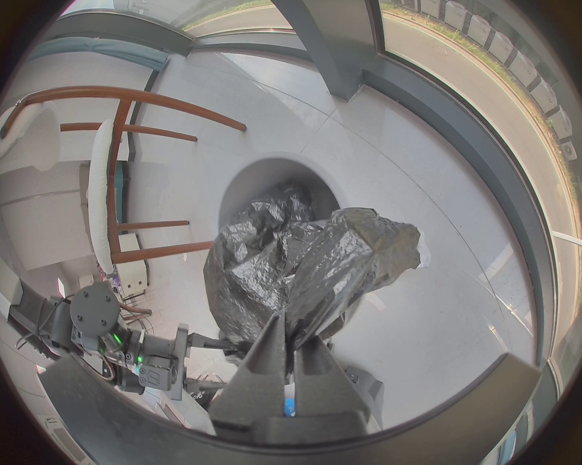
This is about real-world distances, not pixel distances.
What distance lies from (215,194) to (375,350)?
0.750 meters

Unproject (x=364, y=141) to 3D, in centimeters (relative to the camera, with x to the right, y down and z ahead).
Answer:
(16.9, -20.3, 30.1)

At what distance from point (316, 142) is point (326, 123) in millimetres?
53

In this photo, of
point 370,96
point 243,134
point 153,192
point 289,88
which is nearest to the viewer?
point 370,96

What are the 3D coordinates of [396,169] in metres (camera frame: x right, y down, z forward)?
(0.228, -0.133, 0.283)

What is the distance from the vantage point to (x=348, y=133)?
12.35 inches

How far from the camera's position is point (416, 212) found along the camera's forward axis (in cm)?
27.8

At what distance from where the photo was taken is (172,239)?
0.812 metres

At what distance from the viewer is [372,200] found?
0.318 meters

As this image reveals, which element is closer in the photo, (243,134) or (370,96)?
(370,96)

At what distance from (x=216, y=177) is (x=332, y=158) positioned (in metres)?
0.421

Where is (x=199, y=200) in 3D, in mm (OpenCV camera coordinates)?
(-388, -136, 615)

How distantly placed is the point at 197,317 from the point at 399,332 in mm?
1018

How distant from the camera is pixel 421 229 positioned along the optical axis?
0.903ft

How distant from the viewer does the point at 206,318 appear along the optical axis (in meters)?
0.756

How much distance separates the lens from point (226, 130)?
483 mm

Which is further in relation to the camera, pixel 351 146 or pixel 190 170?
pixel 190 170

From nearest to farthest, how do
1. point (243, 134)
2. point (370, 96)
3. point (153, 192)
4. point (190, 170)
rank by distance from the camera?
point (370, 96), point (243, 134), point (190, 170), point (153, 192)

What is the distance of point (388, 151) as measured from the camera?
28.2cm

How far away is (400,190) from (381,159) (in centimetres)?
8.0

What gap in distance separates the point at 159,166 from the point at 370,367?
57.83 inches

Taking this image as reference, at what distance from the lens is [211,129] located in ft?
1.709
